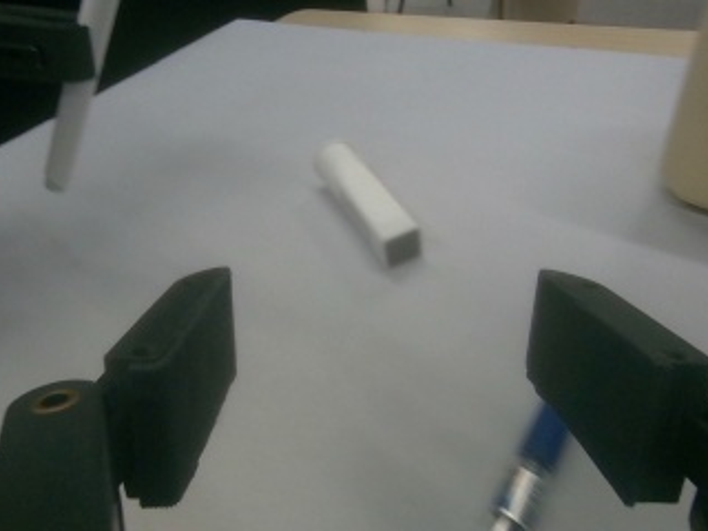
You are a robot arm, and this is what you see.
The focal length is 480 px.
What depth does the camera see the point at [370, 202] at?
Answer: 23.5 cm
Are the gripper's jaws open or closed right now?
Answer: Open
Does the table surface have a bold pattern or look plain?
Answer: Plain, with soft shadows
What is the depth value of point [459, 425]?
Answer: 17.0 cm
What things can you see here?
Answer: A small white block, part of a blue and silver pen-like object, a white rod, part of a cream-coloured object and dark gripper fingers are on or above a pale tabletop.
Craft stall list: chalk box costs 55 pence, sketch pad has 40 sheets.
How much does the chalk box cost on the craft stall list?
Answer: The chalk box costs 55 pence.
